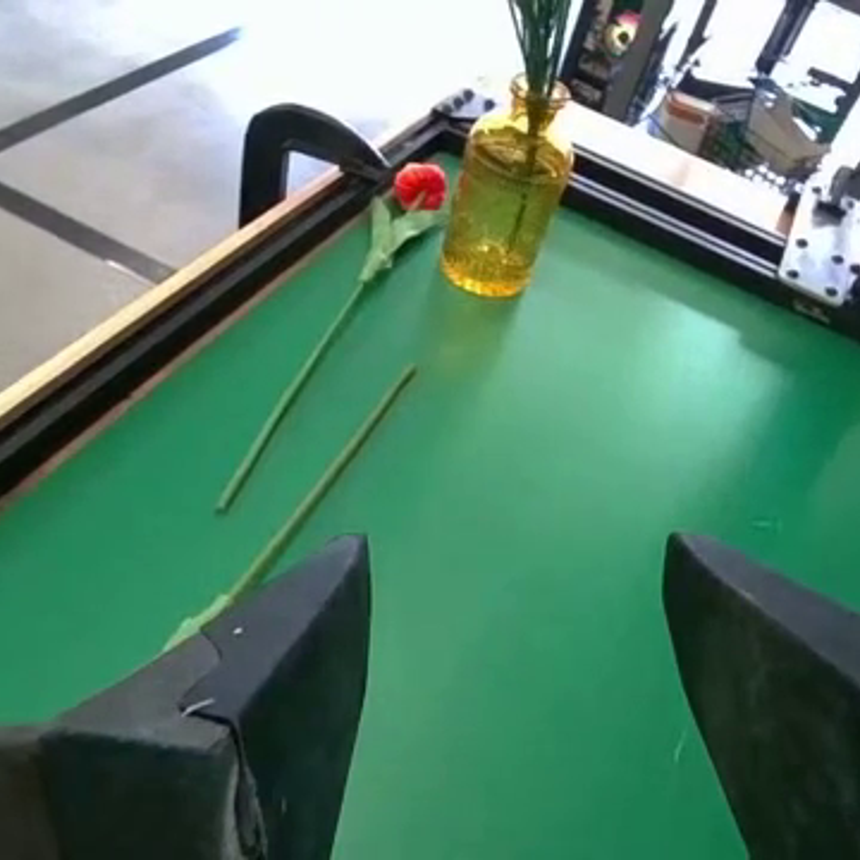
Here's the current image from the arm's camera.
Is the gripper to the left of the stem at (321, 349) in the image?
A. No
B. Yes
A. No
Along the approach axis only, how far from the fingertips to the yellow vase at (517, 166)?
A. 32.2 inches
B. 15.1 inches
B. 15.1 inches
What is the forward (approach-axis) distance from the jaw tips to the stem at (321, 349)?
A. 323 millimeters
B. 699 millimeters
A. 323 millimeters
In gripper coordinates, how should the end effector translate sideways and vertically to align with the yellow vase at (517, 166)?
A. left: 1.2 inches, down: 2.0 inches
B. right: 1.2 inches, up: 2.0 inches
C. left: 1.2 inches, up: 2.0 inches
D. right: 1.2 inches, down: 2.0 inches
B. right: 1.2 inches, up: 2.0 inches
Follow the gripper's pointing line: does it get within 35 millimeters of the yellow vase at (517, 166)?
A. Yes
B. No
B. No
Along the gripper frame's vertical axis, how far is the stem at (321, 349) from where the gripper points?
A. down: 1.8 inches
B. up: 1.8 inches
A. down: 1.8 inches
